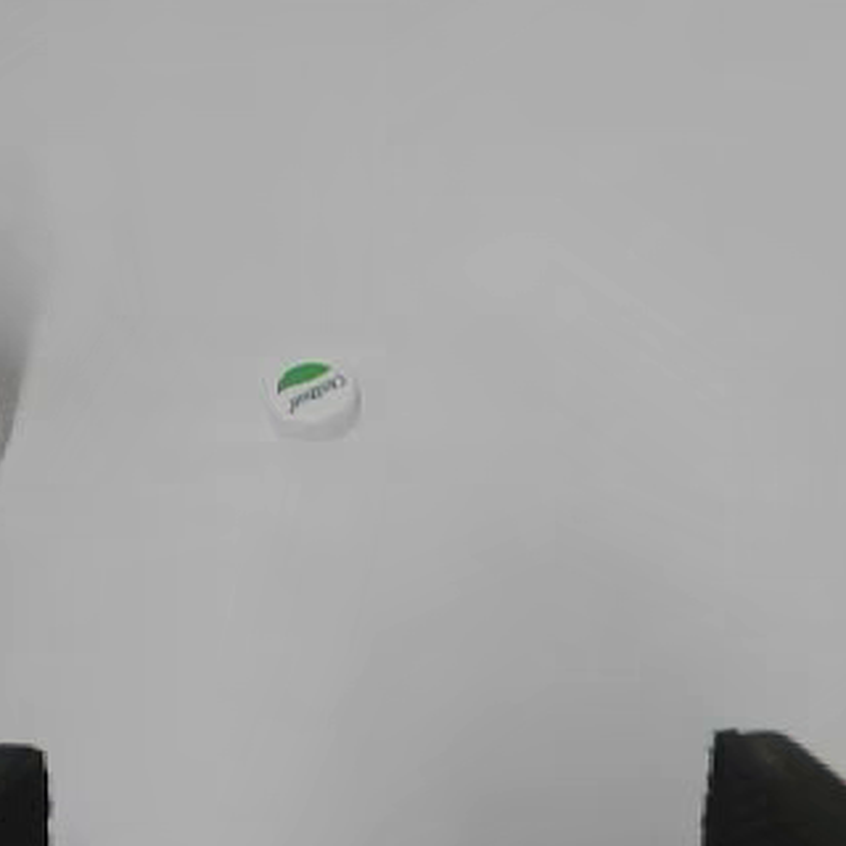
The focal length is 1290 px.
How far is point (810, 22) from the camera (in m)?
0.564
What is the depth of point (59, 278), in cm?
48.1
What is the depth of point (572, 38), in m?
0.561
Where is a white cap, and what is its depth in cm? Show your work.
Location: (318, 400)
Edges: (268, 400), (358, 400)
Apparent size = 358 − 268 = 90 px
Physical size ≈ 3.0 cm
Distance from the camera = focal length × physical size / apparent size = 1290 × 3.0 / 90 = 43.0 cm
